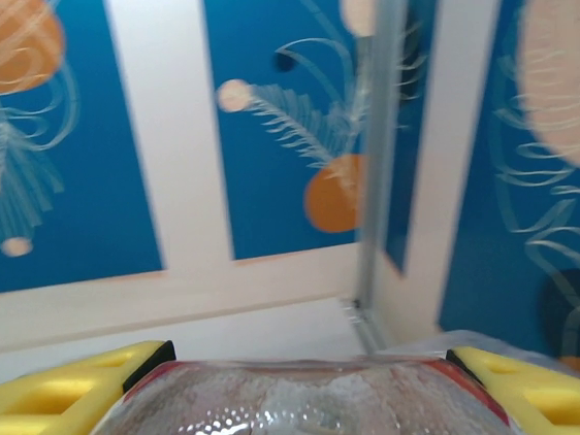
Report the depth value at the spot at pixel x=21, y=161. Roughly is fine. I'd say 24 inches.
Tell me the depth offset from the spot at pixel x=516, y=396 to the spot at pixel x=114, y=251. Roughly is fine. The spot at pixel x=114, y=251 sits 26 inches further back.
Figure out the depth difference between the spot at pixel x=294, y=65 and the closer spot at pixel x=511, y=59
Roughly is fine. Approximately 10 inches.
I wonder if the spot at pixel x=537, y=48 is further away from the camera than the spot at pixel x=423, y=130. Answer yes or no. No.
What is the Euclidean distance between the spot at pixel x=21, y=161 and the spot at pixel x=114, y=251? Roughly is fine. Roughly 8 inches in a straight line.
